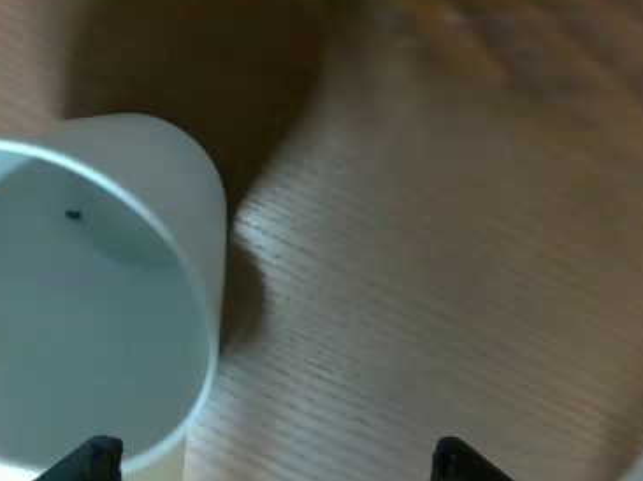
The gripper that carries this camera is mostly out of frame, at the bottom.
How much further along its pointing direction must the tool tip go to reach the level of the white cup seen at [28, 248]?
Something like 3.3 inches.

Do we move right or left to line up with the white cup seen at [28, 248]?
The answer is left.

